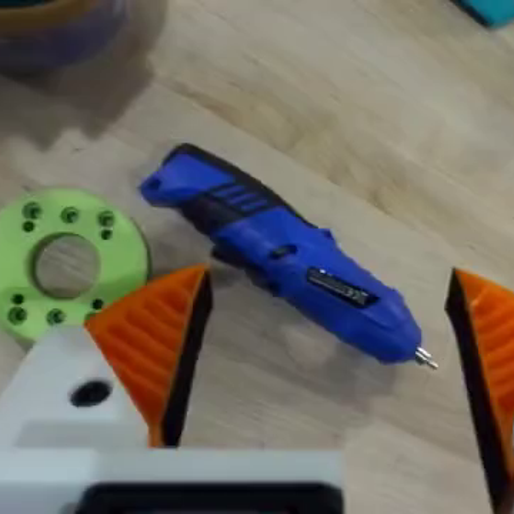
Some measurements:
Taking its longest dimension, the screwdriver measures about 0.23 metres.
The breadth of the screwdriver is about 0.05 metres.
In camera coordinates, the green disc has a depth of 0.31 metres.
